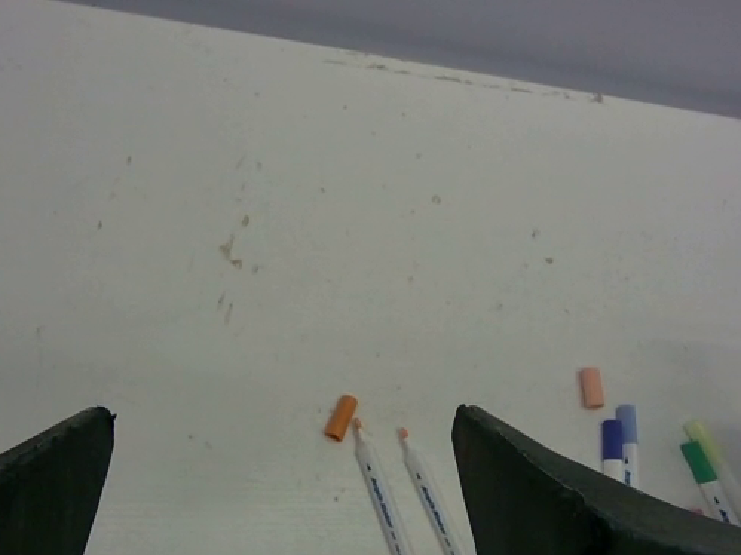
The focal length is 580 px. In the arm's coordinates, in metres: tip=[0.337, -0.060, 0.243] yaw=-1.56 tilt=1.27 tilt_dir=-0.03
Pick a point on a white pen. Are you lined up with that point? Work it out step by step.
White pen: at (420, 466)
Where the gripper would land if it went straight down: (244, 517)
Gap right in the picture ≈ 0.116 m
Gap up in the picture ≈ 0.035 m
Picture right, in the arm's axes = (cos(yaw), sin(yaw)) = (cos(-1.56), sin(-1.56)) = (0.011, -1.000)
Picture up, in the arm's axes = (-sin(yaw), cos(yaw)) = (1.000, 0.011)
Move = gap right × picture right + gap up × picture up = 0.116 × (0.011, -1.000) + 0.035 × (1.000, 0.011) = (0.036, -0.116) m
Target = tip + move = (0.337, -0.060) + (0.036, -0.116) = (0.373, -0.176) m
Distance to move = √(0.036² + (-0.116)²) = 0.121 m
Lined up (within 0.02 m)? 0.121 ≥ 0.02, so no
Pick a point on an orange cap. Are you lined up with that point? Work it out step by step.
Orange cap: at (337, 425)
Where the gripper would land if it went straight down: (244, 517)
Gap right in the picture ≈ 0.058 m
Gap up in the picture ≈ 0.059 m
Picture right, in the arm's axes = (cos(yaw), sin(yaw)) = (cos(-1.56), sin(-1.56)) = (0.011, -1.000)
Picture up, in the arm's axes = (-sin(yaw), cos(yaw)) = (1.000, 0.011)
Move = gap right × picture right + gap up × picture up = 0.058 × (0.011, -1.000) + 0.059 × (1.000, 0.011) = (0.060, -0.057) m
Target = tip + move = (0.337, -0.060) + (0.060, -0.057) = (0.397, -0.117) m
Distance to move = √(0.060² + (-0.057)²) = 0.083 m
Lined up (within 0.02 m)? 0.083 ≥ 0.02, so no
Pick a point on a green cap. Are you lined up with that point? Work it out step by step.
Green cap: at (694, 454)
Where the gripper would land if it went straight down: (244, 517)
Gap right in the picture ≈ 0.332 m
Gap up in the picture ≈ 0.049 m
Picture right, in the arm's axes = (cos(yaw), sin(yaw)) = (cos(-1.56), sin(-1.56)) = (0.011, -1.000)
Picture up, in the arm's axes = (-sin(yaw), cos(yaw)) = (1.000, 0.011)
Move = gap right × picture right + gap up × picture up = 0.332 × (0.011, -1.000) + 0.049 × (1.000, 0.011) = (0.053, -0.331) m
Target = tip + move = (0.337, -0.060) + (0.053, -0.331) = (0.390, -0.391) m
Distance to move = √(0.053² + (-0.331)²) = 0.335 m
Lined up (within 0.02 m)? 0.335 ≥ 0.02, so no
